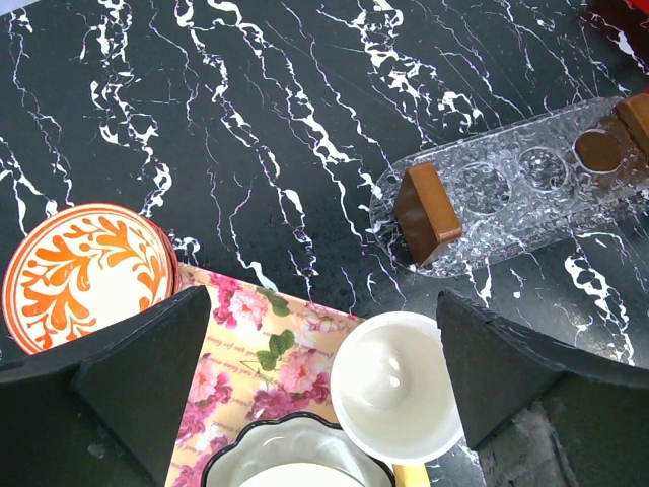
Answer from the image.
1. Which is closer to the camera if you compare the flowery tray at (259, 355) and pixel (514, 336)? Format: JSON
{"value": "pixel (514, 336)"}
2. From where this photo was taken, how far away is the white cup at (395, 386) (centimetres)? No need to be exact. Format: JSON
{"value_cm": 30}
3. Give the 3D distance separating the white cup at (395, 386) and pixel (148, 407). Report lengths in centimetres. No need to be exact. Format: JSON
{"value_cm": 23}
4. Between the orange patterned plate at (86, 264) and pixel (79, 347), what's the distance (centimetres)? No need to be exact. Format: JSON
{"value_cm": 26}
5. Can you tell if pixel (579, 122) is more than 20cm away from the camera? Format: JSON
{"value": true}
